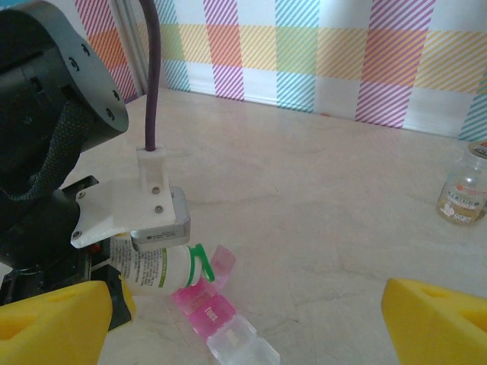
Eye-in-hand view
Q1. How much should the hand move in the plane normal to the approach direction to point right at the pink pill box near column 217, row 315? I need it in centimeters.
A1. It's 2 centimeters to the left and 16 centimeters down.

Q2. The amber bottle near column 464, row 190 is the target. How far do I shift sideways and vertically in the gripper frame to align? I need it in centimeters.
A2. The in-plane displacement from the gripper axis to the amber bottle near column 464, row 190 amounts to 25 centimeters to the right and 8 centimeters down.

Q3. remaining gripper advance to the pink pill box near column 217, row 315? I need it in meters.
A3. Approximately 0.13 meters.

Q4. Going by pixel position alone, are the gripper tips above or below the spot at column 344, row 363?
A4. In the 2D image, the gripper tips are above the spot at column 344, row 363.

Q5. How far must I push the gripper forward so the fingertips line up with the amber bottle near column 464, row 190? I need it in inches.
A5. Estimated 9 inches.

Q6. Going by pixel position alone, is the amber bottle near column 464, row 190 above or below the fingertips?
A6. In the frame, the amber bottle near column 464, row 190 is above the fingertips.

